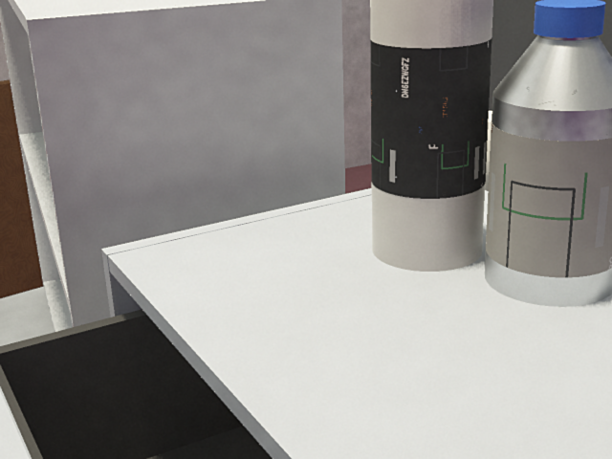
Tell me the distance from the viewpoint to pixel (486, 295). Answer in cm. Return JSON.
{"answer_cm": 41.7}

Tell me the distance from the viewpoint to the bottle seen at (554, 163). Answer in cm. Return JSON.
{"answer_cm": 37.9}

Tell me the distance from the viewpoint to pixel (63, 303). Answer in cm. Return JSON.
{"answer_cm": 102.3}

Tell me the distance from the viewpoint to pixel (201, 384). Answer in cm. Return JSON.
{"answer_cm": 52.0}

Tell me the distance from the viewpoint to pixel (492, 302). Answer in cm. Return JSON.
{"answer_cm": 41.0}

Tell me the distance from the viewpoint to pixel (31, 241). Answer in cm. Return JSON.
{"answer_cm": 235.9}

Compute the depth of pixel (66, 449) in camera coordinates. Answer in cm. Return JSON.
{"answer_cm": 48.8}

